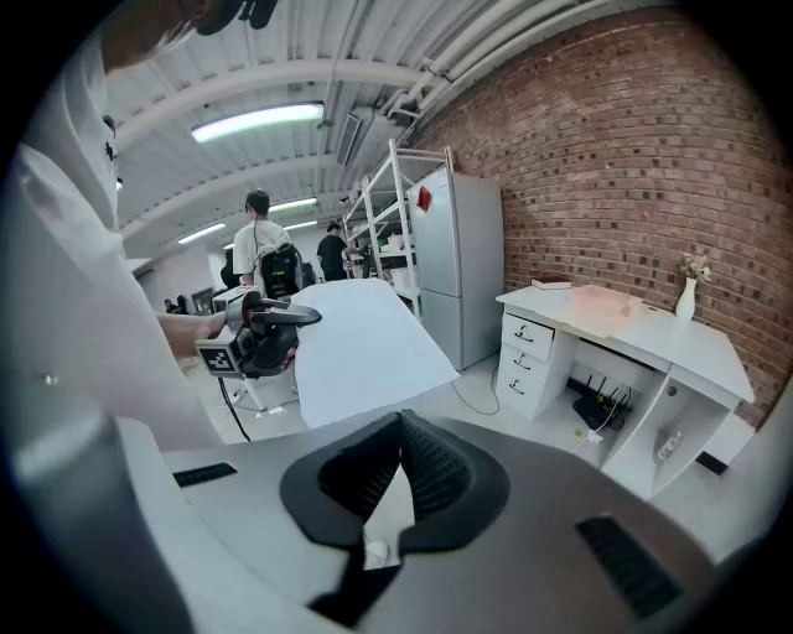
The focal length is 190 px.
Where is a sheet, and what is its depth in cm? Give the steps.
Location: (361, 342)
Opposite edges: (294, 363), (421, 325)
Apparent span = √((421 − 294)² + (363 − 325)²) = 133 px
Real span ≈ 19.9 cm
Distance = focal length × real span / apparent span = 190 × 19.9 / 133 = 28.4 cm
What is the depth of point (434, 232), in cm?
133.5
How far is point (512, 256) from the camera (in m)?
1.435
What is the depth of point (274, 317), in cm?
25.7
